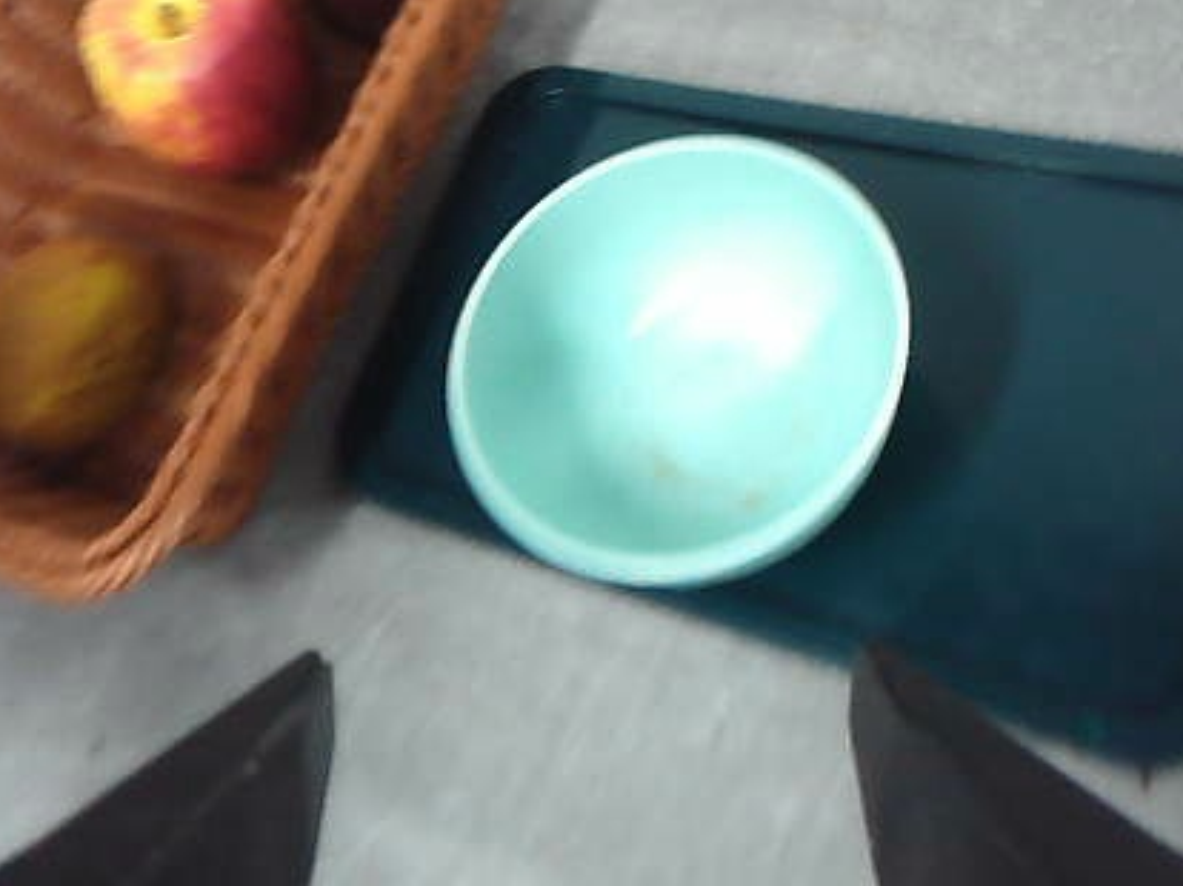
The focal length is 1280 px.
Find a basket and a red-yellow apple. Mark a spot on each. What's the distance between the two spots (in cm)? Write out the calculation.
Basket: at (1, 164), depth ≈ 47.4 cm
Red-yellow apple: at (192, 35), depth ≈ 41.1 cm
Difference in the image plane ≈ 9.4 cm
Depth difference = 47.4 − 41.1 = 6.3 cm
Distance = √(difference in the image plane² + depth difference²) = √(9.4² + 6.3²) = 11.3 cm
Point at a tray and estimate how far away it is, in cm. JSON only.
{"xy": [1067, 530], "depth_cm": 33.2}
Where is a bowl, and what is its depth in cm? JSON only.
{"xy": [681, 344], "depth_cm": 38.5}
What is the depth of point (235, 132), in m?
0.43
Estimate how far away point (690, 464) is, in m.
0.37
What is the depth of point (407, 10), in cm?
39.9
